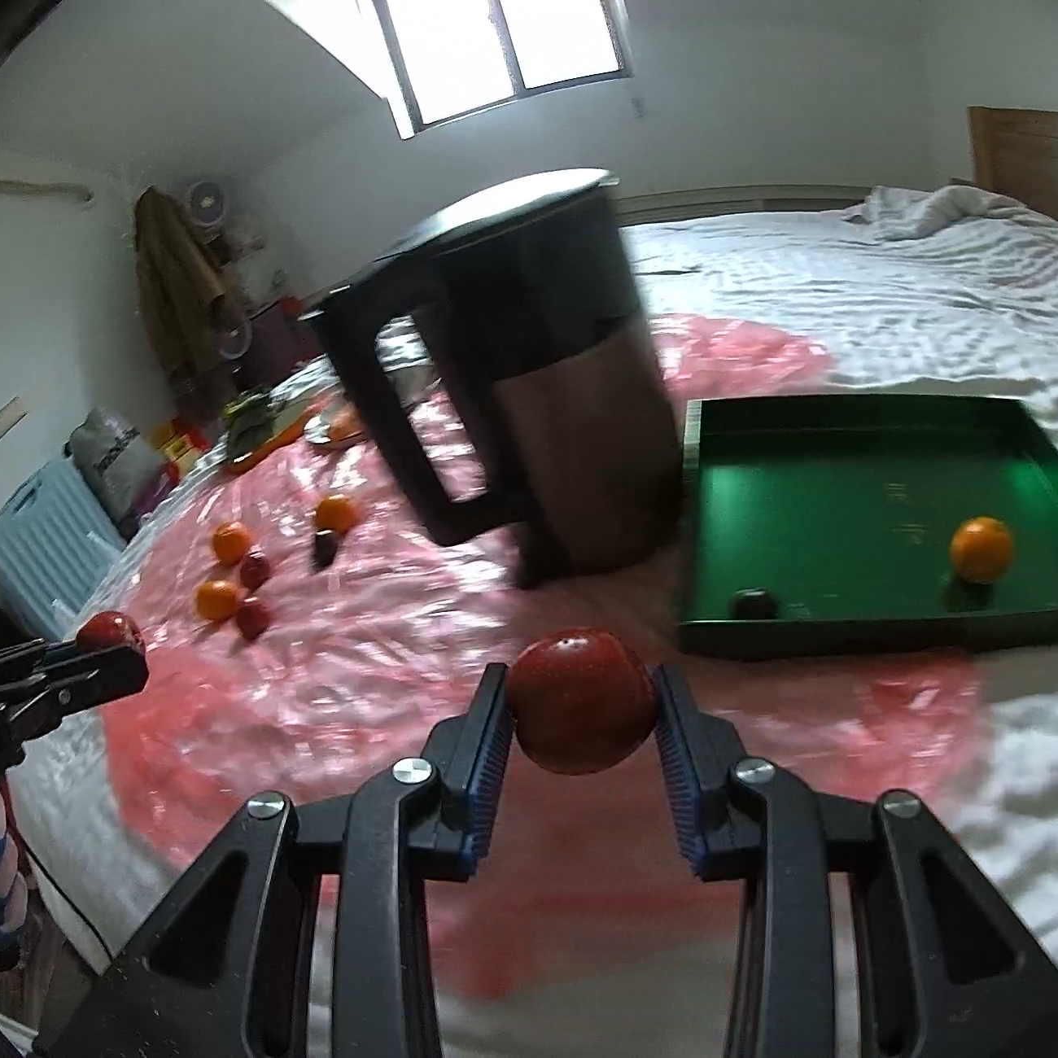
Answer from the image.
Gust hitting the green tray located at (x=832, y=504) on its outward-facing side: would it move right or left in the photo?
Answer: left
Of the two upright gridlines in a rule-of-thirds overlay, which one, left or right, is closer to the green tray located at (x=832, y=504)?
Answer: right
